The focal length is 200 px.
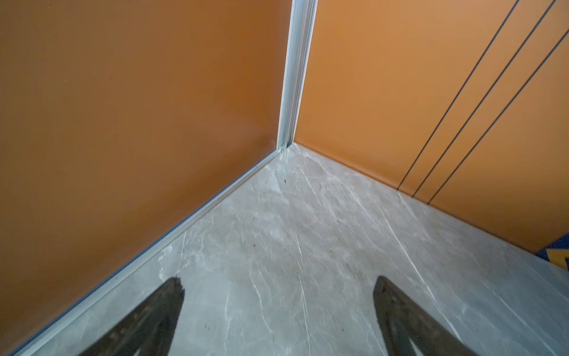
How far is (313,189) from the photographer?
467 mm

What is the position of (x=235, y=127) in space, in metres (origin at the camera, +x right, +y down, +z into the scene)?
(-0.090, -0.094, 0.429)

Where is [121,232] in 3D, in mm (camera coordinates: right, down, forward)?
(-236, 83, 302)

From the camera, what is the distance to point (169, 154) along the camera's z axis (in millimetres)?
321

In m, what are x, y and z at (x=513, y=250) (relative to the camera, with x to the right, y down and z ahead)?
(0.474, 0.142, 0.400)

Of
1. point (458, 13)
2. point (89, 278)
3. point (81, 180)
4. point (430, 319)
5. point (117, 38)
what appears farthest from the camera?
point (458, 13)

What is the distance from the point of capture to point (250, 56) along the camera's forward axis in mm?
390

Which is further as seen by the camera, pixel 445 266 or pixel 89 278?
pixel 445 266

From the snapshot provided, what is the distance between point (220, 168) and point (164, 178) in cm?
12.2

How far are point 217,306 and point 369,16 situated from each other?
1.819 feet

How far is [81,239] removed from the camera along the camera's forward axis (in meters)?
0.262

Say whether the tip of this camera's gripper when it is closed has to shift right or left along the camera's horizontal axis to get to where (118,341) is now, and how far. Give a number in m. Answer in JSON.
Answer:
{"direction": "left", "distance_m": 0.048}

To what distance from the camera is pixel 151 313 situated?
0.073m

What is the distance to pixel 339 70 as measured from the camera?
47.8 cm

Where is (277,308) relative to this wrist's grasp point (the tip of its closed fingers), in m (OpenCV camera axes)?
(0.002, 0.127, 0.189)

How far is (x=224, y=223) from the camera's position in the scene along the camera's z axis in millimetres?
375

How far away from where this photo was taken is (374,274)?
1.092 feet

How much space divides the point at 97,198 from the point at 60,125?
95 mm

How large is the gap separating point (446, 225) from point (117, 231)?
617 mm

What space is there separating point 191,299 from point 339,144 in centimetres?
47.7

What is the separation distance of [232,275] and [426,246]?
0.364m

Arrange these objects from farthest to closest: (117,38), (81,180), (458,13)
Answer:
(458,13) > (81,180) > (117,38)

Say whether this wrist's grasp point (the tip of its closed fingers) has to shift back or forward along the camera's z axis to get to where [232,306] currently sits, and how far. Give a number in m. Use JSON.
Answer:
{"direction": "forward", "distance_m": 0.185}

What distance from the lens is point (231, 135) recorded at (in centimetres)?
42.7

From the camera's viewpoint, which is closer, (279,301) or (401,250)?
(279,301)

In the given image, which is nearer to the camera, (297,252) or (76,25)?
(76,25)

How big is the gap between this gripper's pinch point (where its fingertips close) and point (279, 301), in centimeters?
23.0
